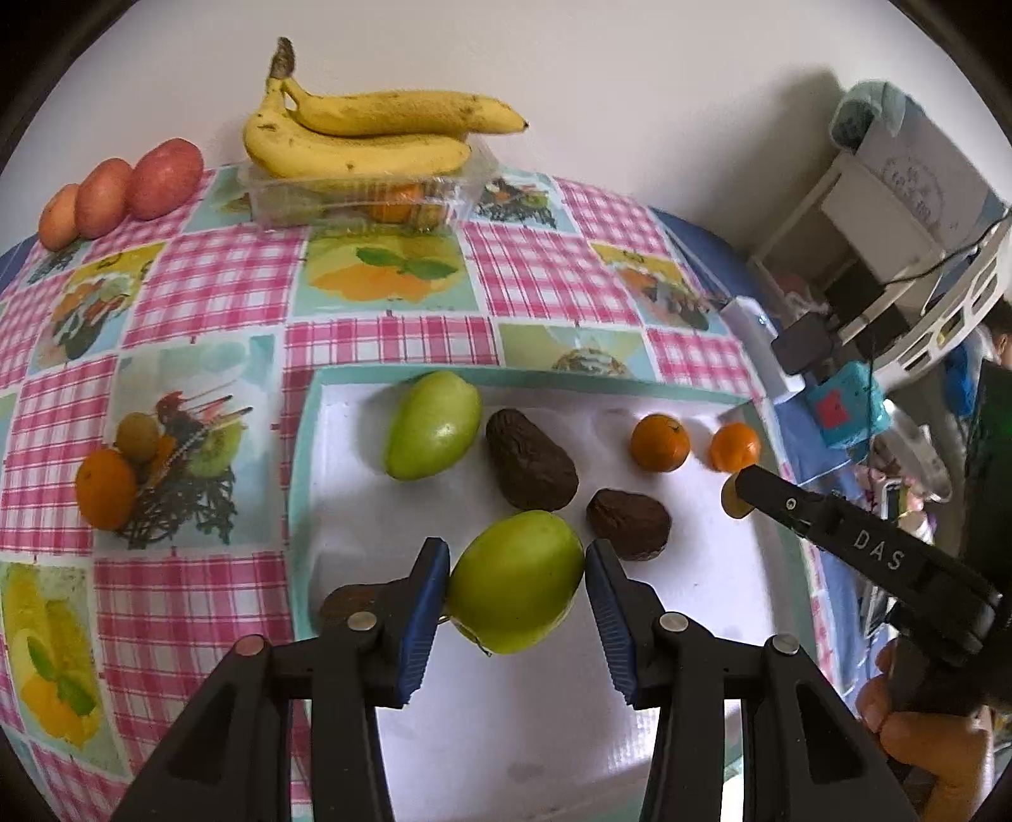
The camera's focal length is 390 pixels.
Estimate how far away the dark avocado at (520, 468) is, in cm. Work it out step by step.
Real span: about 3.4 cm
Edges: (500, 492), (549, 437)
Span in the image = sqrt((549 - 500)^2 + (492 - 437)^2) = 74 px
Depth = focal length * real span / span in the image = 390 * 3.4 / 74 = 17.9 cm
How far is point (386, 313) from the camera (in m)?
0.21
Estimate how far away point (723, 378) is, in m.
0.29
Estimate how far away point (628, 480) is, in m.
0.22
